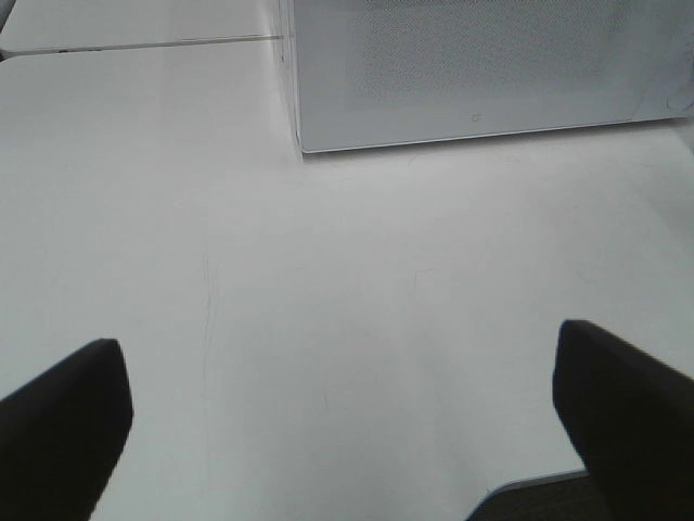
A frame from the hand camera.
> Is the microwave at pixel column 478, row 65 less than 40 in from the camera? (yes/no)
yes
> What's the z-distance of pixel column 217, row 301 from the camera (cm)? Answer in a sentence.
Pixel column 217, row 301 lies at roughly 43.3 cm from the camera.
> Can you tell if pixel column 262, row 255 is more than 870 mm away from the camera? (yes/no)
no
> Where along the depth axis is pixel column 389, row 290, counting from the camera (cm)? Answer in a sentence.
From where the picture was taken, pixel column 389, row 290 is about 44.0 cm away.
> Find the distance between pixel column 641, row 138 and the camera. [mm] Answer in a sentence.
Pixel column 641, row 138 has a depth from the camera of 562 mm.
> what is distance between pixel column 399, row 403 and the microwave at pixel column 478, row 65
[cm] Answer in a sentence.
A string stretched from pixel column 399, row 403 to the microwave at pixel column 478, row 65 would measure 29.8 cm.
